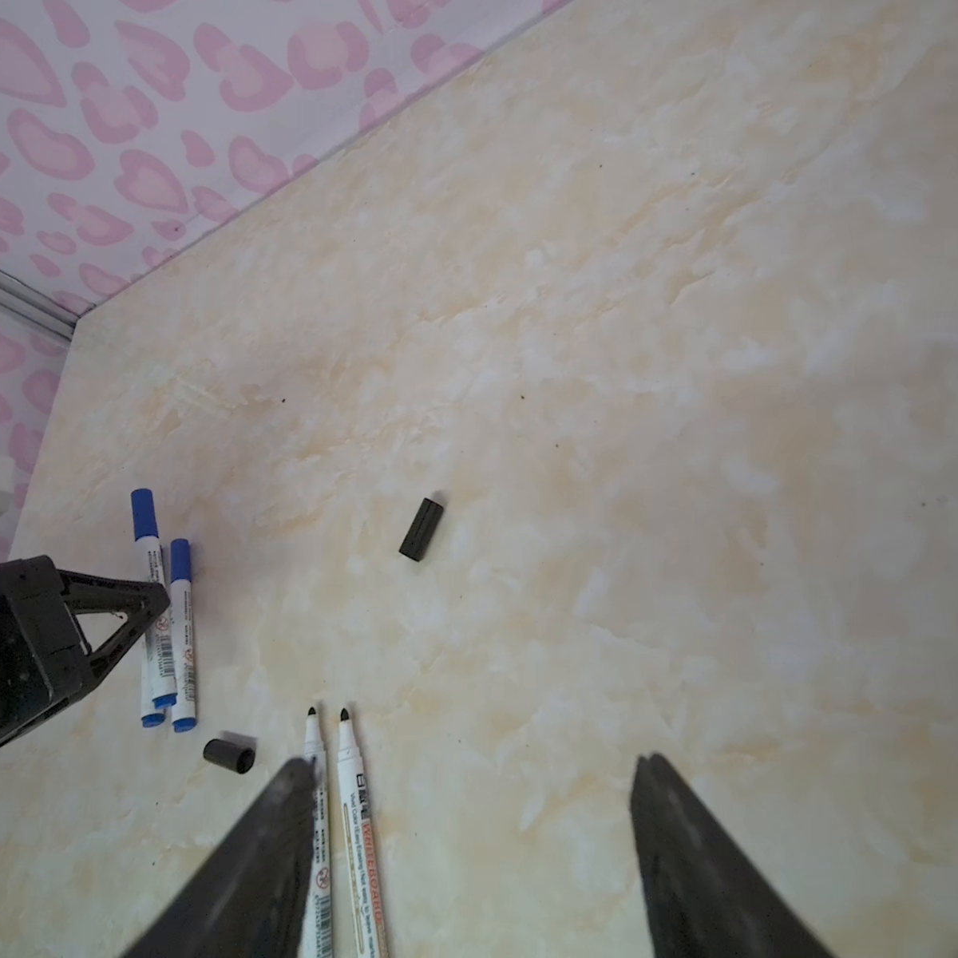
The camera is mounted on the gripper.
Input: How much reach is still needed along the approach axis to get level with the white pen at x=349, y=756? Answer in centimetres. Return JSON.
Output: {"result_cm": 13.6}
Input: How far must you still advance to be level with the blue pen cap at x=141, y=496? Answer in centimetres. Return JSON.
Output: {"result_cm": 30.6}
Input: L/R offset to the black cap at x=231, y=756 from the tips? Answer in centimetres. Return JSON. Count right as positive.
Output: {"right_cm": -14.3}
Input: By how much, and which way, is the white pen at x=349, y=756 off to the side of the gripper? Answer in centimetres. Return JSON. Positive means right.
Output: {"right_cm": -6.3}
Input: lateral offset of the blue pen cap at x=141, y=496 from the gripper fingers? Answer in centimetres. Return JSON. Count right as positive.
Output: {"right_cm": -24.9}
Input: By how much should the gripper move forward to bring its tips level with the black cap at x=231, y=756? Answer in centimetres. Return JSON.
Output: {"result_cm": 16.3}
